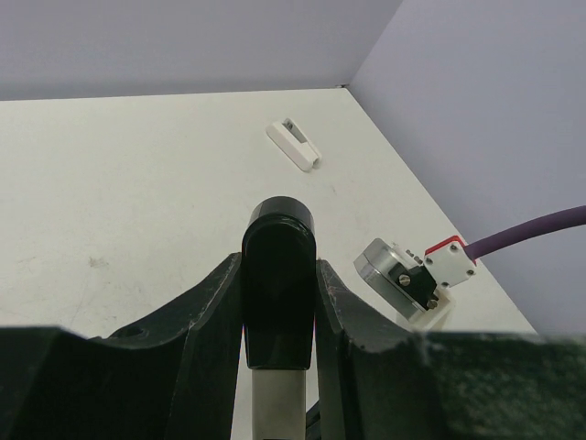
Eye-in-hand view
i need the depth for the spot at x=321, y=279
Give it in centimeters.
~12.1 centimeters
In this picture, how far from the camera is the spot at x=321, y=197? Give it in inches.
~23.7 inches
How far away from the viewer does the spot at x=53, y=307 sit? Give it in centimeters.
~35.7 centimeters
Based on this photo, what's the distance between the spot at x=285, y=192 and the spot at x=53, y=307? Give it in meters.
~0.343 meters
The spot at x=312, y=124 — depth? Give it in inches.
~27.8 inches
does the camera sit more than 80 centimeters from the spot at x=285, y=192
No
